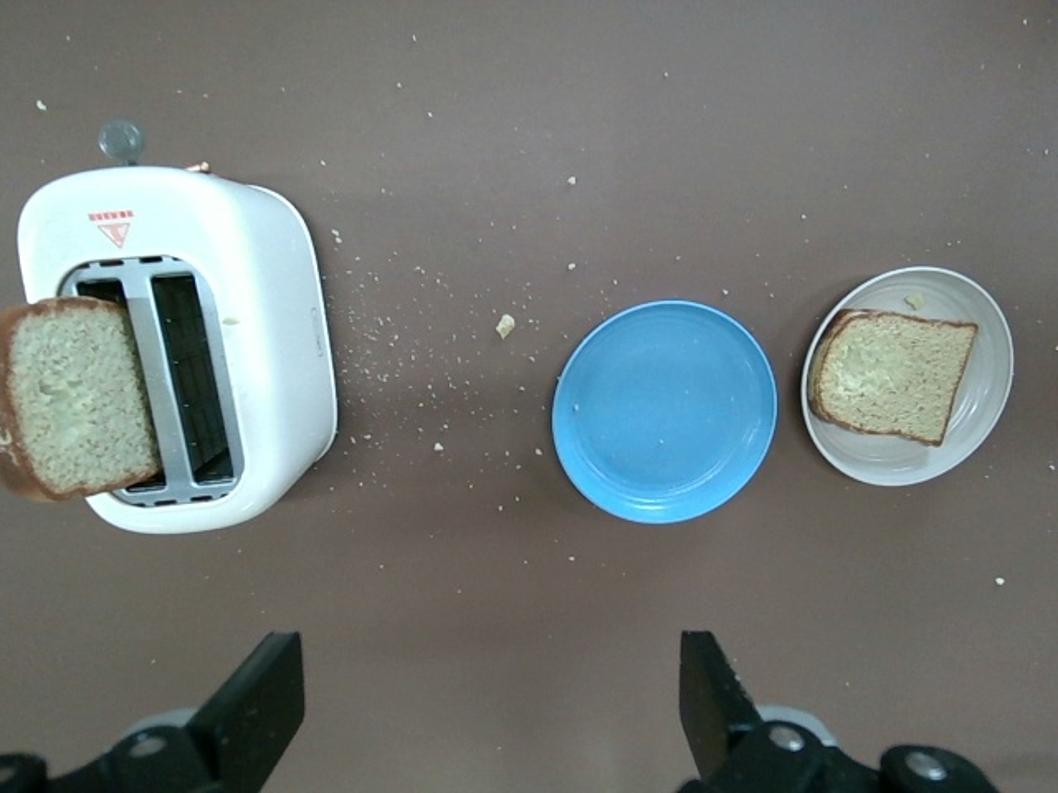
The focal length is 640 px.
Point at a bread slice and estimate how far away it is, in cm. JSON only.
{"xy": [75, 413], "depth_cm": 33.4}
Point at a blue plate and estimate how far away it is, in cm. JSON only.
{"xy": [663, 417], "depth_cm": 57.2}
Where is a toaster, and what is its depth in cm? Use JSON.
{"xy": [207, 256], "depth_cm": 36.5}
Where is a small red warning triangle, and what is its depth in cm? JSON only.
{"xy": [116, 232], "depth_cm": 35.7}
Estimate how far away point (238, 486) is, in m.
0.392
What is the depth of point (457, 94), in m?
0.508
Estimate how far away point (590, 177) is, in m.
0.529
